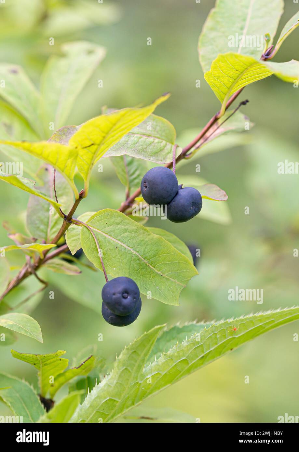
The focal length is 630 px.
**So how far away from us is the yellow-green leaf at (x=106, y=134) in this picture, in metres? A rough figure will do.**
The yellow-green leaf at (x=106, y=134) sits about 0.15 metres away.

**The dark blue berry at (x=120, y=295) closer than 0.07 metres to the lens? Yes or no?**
No.

